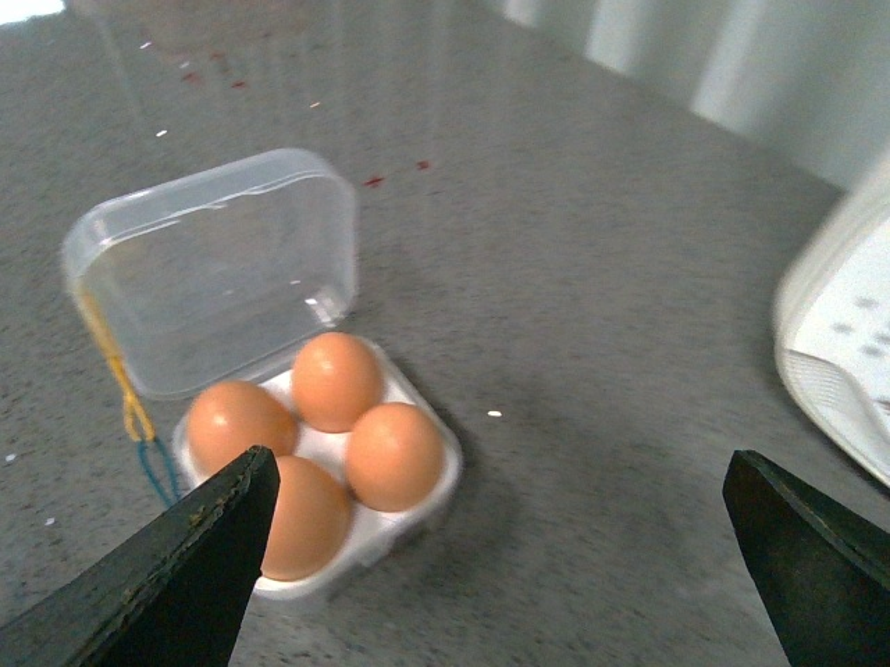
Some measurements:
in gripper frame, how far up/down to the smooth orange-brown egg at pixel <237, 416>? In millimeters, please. In gripper coordinates, the vertical correction needed to align with the smooth orange-brown egg at pixel <237, 416> is 64 millimeters down.
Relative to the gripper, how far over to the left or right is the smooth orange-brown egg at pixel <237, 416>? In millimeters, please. Roughly 90 millimeters left for the smooth orange-brown egg at pixel <237, 416>.
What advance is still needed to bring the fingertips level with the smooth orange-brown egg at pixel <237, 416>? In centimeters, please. 9.6 centimeters.
